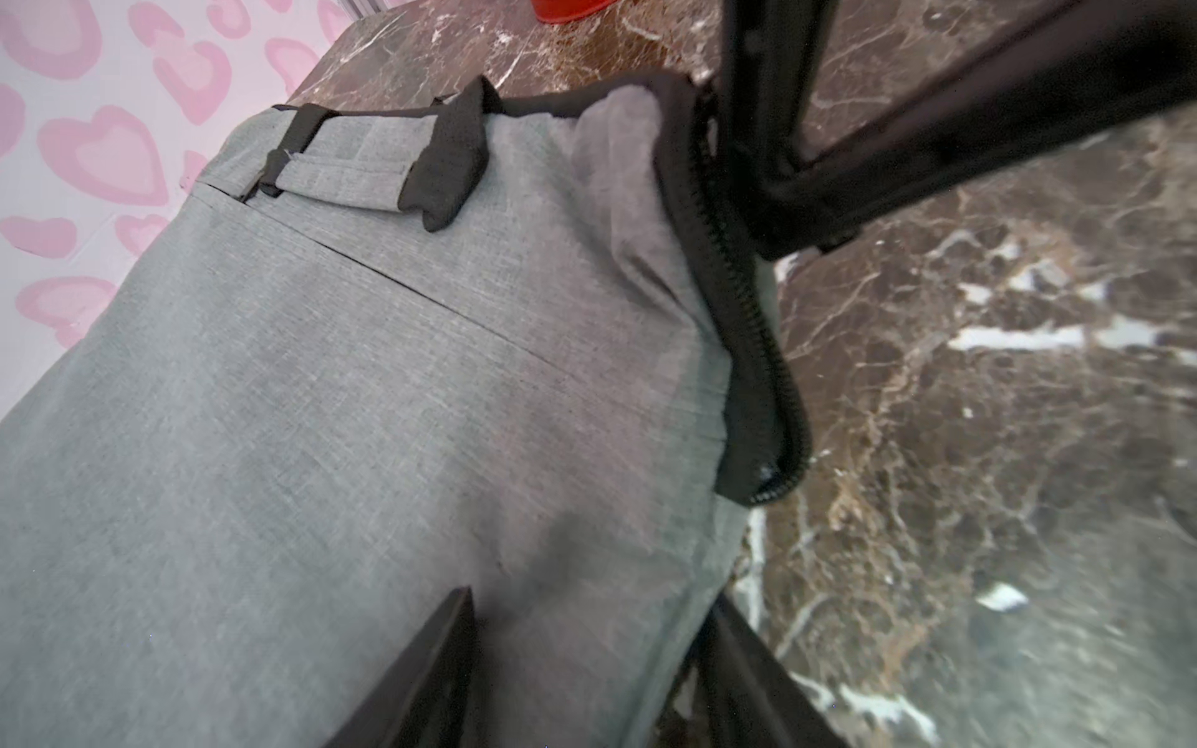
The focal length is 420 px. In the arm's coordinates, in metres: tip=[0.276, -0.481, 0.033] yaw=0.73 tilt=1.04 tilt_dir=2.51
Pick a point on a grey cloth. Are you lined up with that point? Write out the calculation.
Grey cloth: pixel (355, 414)
Going straight down, the gripper lands at: (616, 614)
Offset right in the picture: about -0.064 m
Offset up in the picture: about 0.047 m
Picture right, in the arm's axes = (cos(yaw), sin(yaw)) = (cos(0.73), sin(0.73)) = (0.745, 0.667)
Picture up, in the arm's axes = (-sin(yaw), cos(yaw)) = (-0.667, 0.745)
Move = offset right * picture right + offset up * picture up = -0.064 * (0.745, 0.667) + 0.047 * (-0.667, 0.745) = (-0.079, -0.008) m
Goal = tip + move = (0.276, -0.481) + (-0.079, -0.008) = (0.197, -0.489) m
Length of the move = sqrt((-0.079)^2 + (-0.008)^2) = 0.079 m
Lined up (within 0.02 m)? 0.079 >= 0.02, so no
